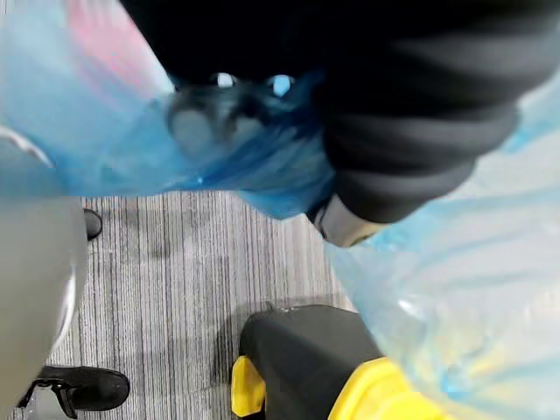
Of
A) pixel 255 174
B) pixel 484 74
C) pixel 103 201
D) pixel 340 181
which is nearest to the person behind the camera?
pixel 484 74

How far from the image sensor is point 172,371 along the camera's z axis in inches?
23.29

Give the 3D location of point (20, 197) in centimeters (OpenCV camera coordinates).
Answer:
(-9.2, -0.7, 9.0)

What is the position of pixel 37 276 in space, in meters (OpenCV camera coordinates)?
(-0.100, 0.024, 0.105)

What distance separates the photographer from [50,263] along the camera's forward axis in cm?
10.2

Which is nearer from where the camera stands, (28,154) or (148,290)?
(28,154)

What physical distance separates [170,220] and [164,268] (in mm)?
106

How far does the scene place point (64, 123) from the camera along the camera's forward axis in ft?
0.369

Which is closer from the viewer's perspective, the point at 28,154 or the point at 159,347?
the point at 28,154

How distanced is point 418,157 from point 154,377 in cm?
71.0

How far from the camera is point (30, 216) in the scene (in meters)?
0.091

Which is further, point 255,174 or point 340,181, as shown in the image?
point 255,174

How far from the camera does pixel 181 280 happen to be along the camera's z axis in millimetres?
601

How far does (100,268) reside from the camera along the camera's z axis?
534mm

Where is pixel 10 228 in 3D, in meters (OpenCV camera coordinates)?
(-0.090, 0.004, 0.085)

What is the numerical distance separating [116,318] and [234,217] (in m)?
0.324

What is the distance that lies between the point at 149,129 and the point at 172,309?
0.591 m

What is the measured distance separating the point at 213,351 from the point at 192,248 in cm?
25.3

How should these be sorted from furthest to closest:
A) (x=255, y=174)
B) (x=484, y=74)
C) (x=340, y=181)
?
1. (x=255, y=174)
2. (x=340, y=181)
3. (x=484, y=74)

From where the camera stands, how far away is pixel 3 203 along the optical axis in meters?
0.085

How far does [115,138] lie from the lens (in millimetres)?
102

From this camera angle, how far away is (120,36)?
12.0cm

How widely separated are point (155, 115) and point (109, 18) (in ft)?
0.234
